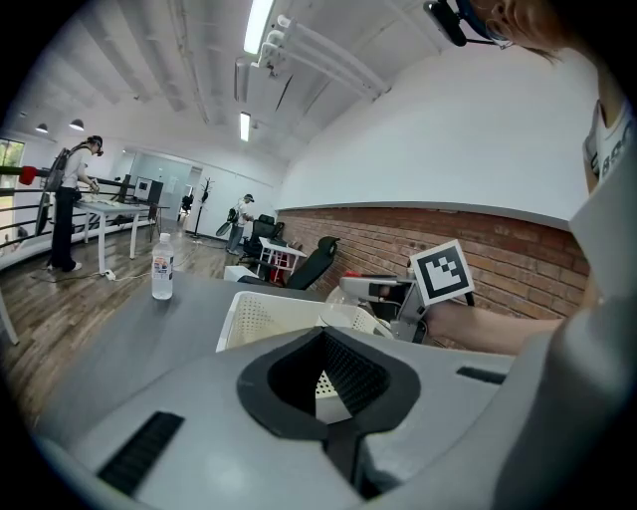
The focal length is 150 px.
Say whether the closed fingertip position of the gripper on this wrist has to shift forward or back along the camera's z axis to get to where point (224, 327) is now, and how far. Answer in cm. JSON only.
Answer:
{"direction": "forward", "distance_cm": 8.5}

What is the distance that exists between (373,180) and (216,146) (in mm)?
4946

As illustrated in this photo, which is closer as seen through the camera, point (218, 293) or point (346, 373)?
point (346, 373)

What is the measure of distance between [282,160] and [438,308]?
17.776 feet

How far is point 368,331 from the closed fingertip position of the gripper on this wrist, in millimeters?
350

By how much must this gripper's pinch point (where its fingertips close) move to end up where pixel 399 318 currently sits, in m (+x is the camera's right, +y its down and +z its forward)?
(0.103, 0.038, 0.076)

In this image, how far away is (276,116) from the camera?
241.2 centimetres

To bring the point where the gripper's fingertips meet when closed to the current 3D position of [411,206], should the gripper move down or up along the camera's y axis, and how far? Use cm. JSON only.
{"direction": "up", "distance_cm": 34.9}

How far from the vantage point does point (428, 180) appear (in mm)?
685

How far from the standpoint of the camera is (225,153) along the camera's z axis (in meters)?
3.591

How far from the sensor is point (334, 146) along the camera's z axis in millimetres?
1822

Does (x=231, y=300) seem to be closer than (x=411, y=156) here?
Yes

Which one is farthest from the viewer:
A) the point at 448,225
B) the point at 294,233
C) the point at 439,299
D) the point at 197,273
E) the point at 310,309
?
the point at 294,233

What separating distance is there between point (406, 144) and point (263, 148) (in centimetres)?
472.2

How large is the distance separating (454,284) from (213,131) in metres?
5.838

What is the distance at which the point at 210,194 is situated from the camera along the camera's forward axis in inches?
146.20

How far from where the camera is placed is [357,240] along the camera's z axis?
4.254ft

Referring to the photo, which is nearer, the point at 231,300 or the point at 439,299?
the point at 439,299

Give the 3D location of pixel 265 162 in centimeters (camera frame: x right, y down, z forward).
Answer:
(-171.8, -284.6, 418.8)

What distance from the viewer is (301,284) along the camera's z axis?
3.923 ft

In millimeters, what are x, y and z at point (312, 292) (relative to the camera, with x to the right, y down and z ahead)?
(-43, 222, 827)

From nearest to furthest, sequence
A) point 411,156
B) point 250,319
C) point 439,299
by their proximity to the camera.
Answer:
point 439,299, point 250,319, point 411,156

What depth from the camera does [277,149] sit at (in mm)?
3914

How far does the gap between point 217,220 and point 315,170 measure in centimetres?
350.1

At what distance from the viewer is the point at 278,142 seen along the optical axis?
3509 mm

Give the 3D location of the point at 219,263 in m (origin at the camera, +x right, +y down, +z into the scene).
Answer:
(-1.952, 0.207, 2.615)

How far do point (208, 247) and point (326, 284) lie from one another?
335.2cm
